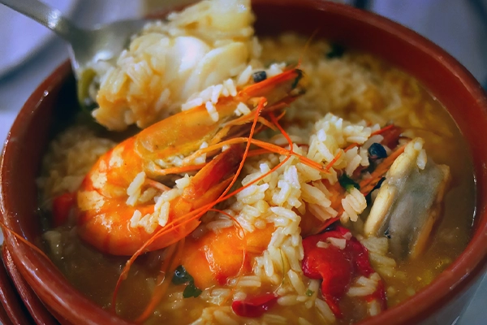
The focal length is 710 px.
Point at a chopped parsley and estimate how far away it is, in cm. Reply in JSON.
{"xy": [186, 279], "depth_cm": 23.6}
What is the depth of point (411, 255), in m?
0.237
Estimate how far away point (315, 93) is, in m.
0.293
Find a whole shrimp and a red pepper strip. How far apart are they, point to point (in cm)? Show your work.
Whole shrimp: pixel (165, 145), depth ≈ 25.0 cm
Red pepper strip: pixel (337, 266), depth ≈ 23.0 cm
Difference across the image ≈ 7.0 cm
Depth difference = 25.0 - 23.0 = 2.0 cm
Distance = √(difference across the image² + depth difference²) = √(7.0² + 2.0²) = 7.3 cm
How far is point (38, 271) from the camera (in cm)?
21.8
